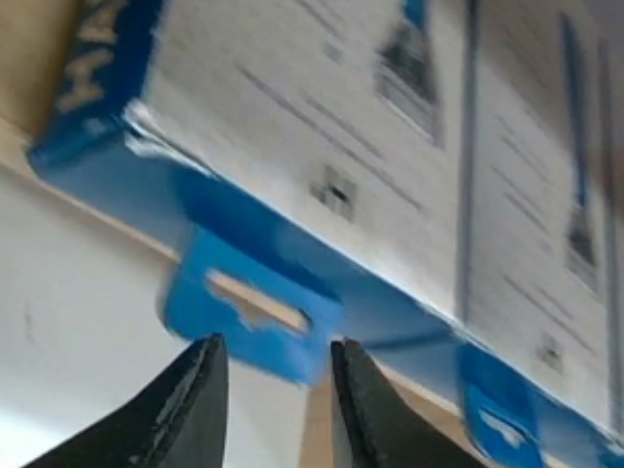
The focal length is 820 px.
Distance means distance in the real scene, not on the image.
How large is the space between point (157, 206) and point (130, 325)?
11.45 inches

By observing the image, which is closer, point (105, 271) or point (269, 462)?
point (105, 271)

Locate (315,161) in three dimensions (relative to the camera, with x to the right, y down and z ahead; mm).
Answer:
(1, -16, 182)

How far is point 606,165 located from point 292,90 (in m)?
0.201

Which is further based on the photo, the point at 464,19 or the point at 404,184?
the point at 464,19

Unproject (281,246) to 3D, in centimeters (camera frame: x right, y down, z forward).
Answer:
(-0.7, 0.3, 17.9)

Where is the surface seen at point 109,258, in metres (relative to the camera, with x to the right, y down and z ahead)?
(-0.110, 0.014, 0.444)

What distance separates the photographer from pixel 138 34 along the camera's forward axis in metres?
0.154

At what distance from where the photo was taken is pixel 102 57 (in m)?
0.158

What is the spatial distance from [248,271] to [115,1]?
0.206ft

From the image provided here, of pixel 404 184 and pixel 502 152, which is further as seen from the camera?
pixel 502 152

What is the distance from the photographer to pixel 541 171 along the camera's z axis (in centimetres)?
28.1

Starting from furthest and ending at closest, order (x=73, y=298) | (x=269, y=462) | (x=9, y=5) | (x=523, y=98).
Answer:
1. (x=269, y=462)
2. (x=73, y=298)
3. (x=523, y=98)
4. (x=9, y=5)

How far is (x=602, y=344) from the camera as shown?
0.297 meters

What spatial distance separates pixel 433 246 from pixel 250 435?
315mm

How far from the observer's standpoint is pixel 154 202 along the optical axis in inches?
6.49

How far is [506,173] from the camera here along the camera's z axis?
0.260m

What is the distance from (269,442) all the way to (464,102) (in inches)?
12.65

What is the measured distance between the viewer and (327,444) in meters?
0.520

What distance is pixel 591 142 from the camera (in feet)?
1.079

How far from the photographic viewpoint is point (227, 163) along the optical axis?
160mm

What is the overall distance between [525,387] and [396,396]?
0.488ft

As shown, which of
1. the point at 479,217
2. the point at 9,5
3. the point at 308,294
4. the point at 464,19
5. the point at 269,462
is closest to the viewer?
the point at 9,5
